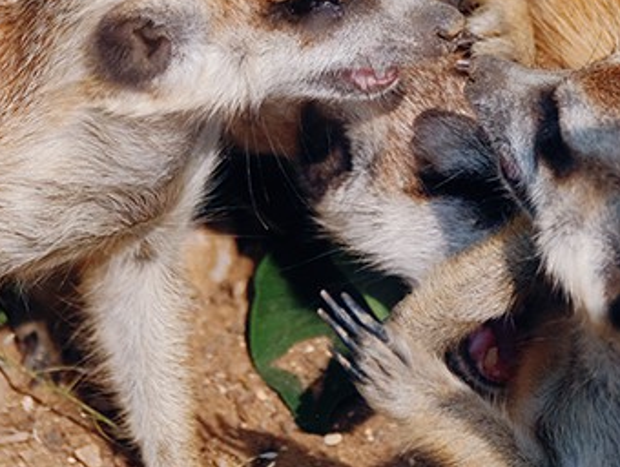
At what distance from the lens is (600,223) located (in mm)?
2564

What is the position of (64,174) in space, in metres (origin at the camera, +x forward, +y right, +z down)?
(2.68, -0.42, -0.10)

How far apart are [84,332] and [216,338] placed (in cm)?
32

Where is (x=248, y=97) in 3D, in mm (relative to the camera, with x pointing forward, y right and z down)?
(2662, -104, -231)

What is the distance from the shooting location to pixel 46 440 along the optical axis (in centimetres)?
317

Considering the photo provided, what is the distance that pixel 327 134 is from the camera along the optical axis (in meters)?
3.09

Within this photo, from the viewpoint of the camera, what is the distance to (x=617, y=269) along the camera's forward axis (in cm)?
254

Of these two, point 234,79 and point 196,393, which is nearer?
point 234,79

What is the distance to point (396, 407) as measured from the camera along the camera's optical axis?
2.86 metres

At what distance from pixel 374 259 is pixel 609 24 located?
65 centimetres

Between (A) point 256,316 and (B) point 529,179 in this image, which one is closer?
(B) point 529,179

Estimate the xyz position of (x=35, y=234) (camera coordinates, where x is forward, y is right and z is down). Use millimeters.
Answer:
(2737, -481, 2)

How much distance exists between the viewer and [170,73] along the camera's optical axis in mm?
2569

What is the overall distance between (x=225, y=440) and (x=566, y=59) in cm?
103

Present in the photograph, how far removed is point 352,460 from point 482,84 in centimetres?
83

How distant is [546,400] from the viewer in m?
2.94

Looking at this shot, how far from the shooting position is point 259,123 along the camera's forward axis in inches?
124

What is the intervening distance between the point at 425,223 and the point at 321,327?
0.34 metres

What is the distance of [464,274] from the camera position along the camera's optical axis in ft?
9.40

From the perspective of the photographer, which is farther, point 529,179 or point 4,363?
point 4,363

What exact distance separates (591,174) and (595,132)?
7 centimetres
